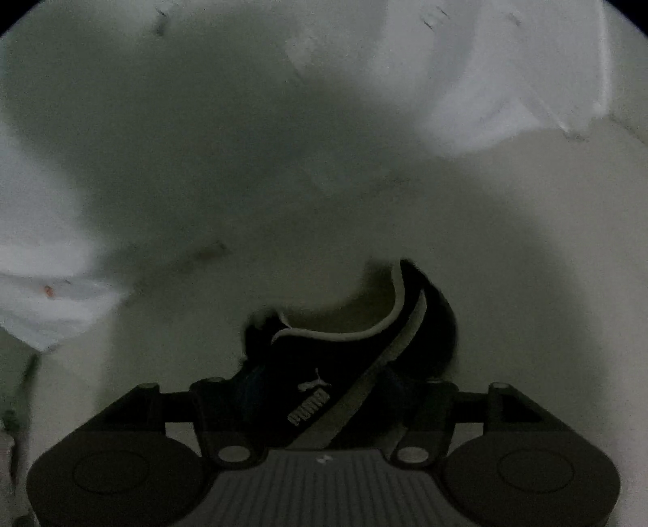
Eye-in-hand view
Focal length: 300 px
Between the spot at (267, 257) and the spot at (265, 69), which is nearer the lens?
spot at (265, 69)

How long would a straight line from the spot at (68, 281) to the spot at (520, 310) be? [cm] Digits only.
75

Now find how far the spot at (455, 208) is from the spot at (265, 69). [cm] Digits only.
26

What's the range from the camera to the spot at (520, 310)? [cm] Digits only.
19

Is the spot at (455, 208) at a shallower depth than the spot at (143, 210)? Yes or no?
Yes.

Which one is farther, camera-wise: the spot at (325, 325) or the spot at (68, 281)?
spot at (68, 281)

How much distance lies between the spot at (143, 210) and the spot at (267, 257), point to point? [cm] Digits only.
22

